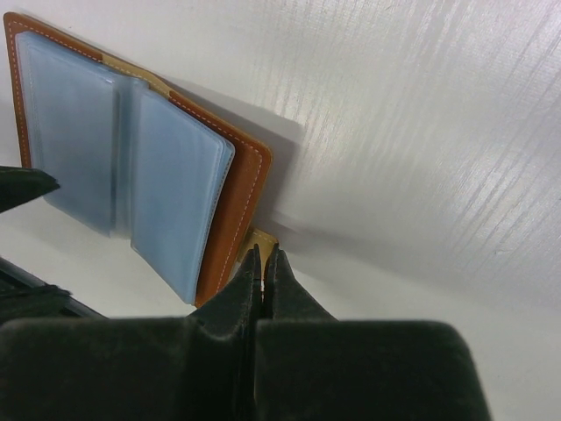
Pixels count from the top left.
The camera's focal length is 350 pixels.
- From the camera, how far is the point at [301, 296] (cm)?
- 9.3 centimeters.
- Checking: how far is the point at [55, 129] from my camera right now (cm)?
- 17.7 centimeters.
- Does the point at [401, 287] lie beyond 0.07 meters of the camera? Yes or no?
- Yes.
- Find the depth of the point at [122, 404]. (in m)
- 0.029 meters.
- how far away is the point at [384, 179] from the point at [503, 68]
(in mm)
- 55 millimeters.
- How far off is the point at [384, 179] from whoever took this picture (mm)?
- 142 millimeters.
